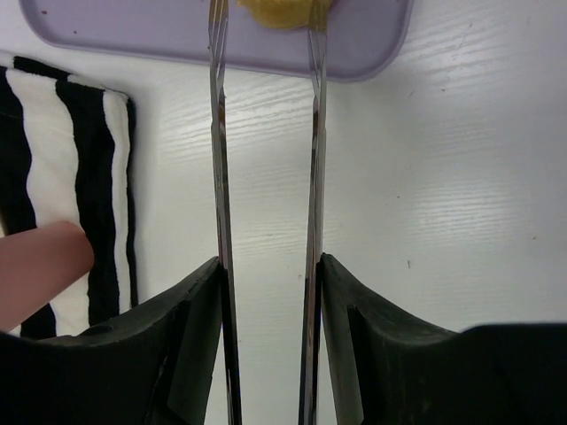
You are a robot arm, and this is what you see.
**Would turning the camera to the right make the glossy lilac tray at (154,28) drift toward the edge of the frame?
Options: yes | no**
yes

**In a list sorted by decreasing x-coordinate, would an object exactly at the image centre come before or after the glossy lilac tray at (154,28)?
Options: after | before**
before

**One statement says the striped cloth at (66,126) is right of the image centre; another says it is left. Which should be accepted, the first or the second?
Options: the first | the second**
the second

